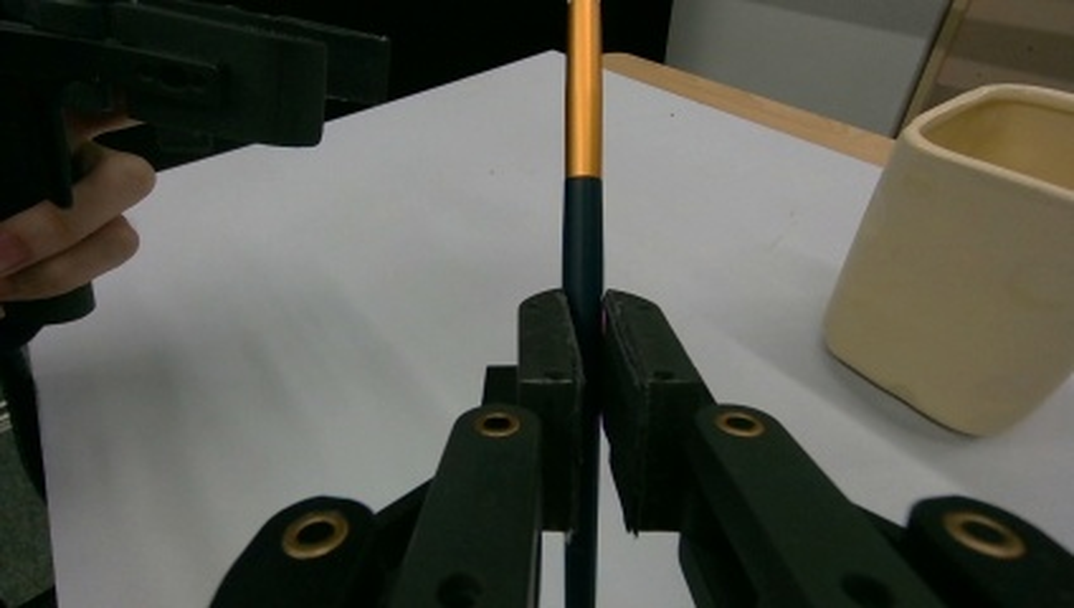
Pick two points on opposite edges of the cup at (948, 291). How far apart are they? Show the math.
Actual size ≈ 12.5 cm
Opposite edges: (948, 102), (948, 426)
Size in the image = 426 - 102 = 324 px
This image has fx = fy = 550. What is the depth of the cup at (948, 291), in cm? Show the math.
Distance from the camera = focal length × actual size / size in the image = 550 × 12.5 / 324 = 21.2 cm
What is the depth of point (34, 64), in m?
0.106
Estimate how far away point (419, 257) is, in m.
0.331
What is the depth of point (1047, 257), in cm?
16.6
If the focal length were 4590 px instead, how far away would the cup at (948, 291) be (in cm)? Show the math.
Distance from the camera = focal length × actual size / size in the image = 4590 × 12.5 / 324 = 177.1 cm
